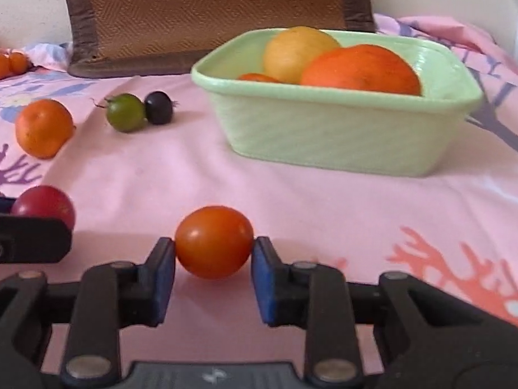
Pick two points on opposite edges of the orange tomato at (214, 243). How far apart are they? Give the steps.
Real size ≈ 2.5 cm
Endpoints: (214, 205), (214, 279)
Size in pixels = 279 - 205 = 74 px
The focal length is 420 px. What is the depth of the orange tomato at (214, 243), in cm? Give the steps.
Distance from the camera = focal length × real size / size in pixels = 420 × 2.5 / 74 = 14.2 cm
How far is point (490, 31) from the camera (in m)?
0.484
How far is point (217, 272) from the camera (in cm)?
13.2
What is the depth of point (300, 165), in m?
0.244
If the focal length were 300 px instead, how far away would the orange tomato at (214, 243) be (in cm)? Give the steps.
Distance from the camera = focal length × real size / size in pixels = 300 × 2.5 / 74 = 10.1 cm
